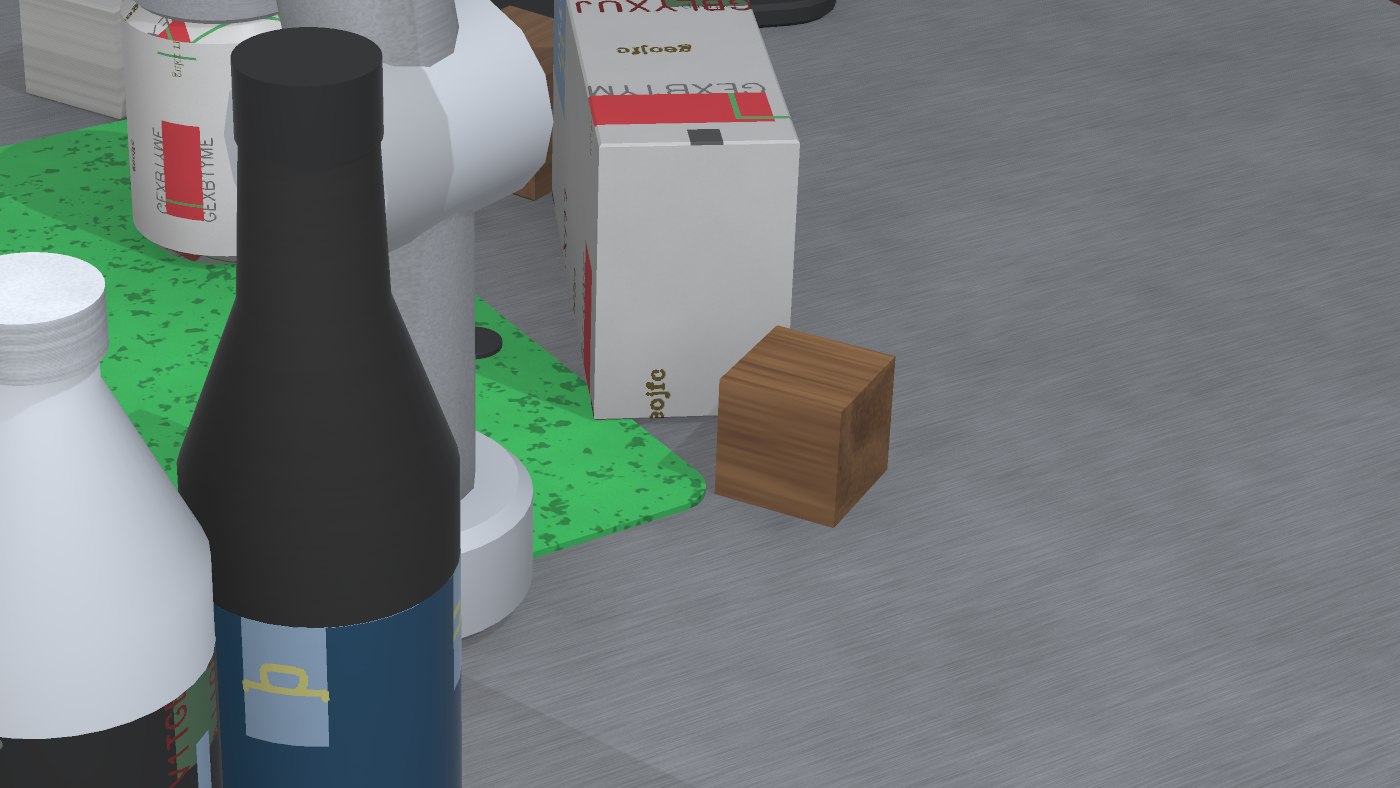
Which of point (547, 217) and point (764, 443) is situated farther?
point (547, 217)

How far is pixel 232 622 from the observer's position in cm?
65.4

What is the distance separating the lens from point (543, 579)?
0.88m

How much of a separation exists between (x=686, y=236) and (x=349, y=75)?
1.066 feet

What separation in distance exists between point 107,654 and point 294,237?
0.298 ft

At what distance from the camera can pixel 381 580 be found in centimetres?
64.9

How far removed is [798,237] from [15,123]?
29.4 cm

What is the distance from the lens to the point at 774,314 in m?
0.95

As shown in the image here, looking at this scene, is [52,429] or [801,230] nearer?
[52,429]

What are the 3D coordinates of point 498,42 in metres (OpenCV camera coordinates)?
(-0.052, -0.090, 0.799)

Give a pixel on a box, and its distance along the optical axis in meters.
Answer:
(670, 196), 0.922 meters

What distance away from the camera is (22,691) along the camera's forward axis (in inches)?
23.50

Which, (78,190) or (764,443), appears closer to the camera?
(764,443)

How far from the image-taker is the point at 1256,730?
0.83 meters

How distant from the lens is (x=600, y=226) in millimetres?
924

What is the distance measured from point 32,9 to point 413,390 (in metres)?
0.55

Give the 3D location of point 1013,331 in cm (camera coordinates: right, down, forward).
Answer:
(10.3, -2.1, 102.2)

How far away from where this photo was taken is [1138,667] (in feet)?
2.80
